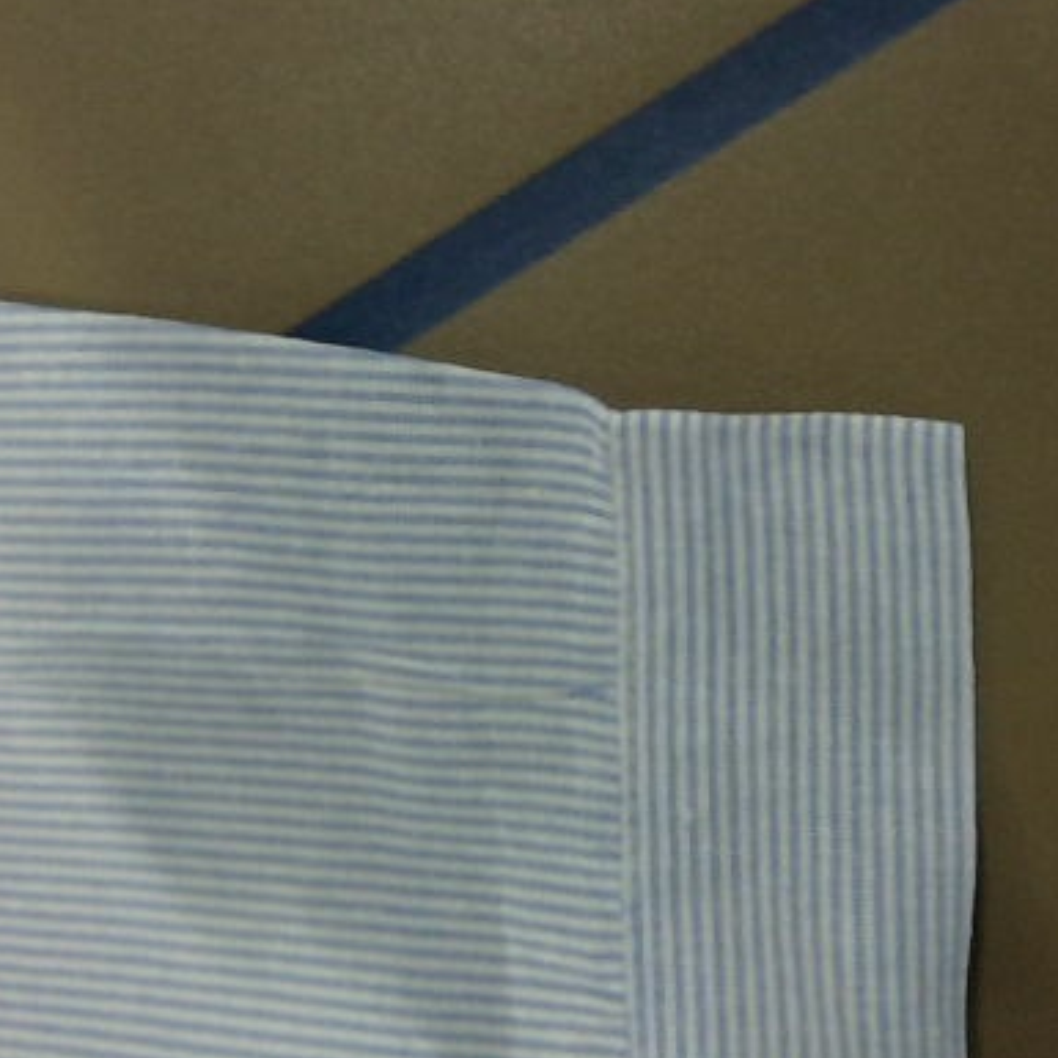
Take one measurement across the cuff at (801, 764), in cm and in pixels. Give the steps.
True span: about 4.4 cm
Edge pixels: (628, 767), (974, 763)
Span in pixels = sqrt((974 - 628)^2 + (767 - 763)^2) = 346 px
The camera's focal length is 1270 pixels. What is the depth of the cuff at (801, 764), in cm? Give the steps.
Distance from the camera = focal length * true span / span in pixels = 1270 * 4.4 / 346 = 16.2 cm
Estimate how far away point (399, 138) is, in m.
0.17
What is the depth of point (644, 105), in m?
0.17
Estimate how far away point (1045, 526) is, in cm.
16.0
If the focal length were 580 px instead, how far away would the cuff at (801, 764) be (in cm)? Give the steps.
Distance from the camera = focal length * true span / span in pixels = 580 * 4.4 / 346 = 7.4 cm
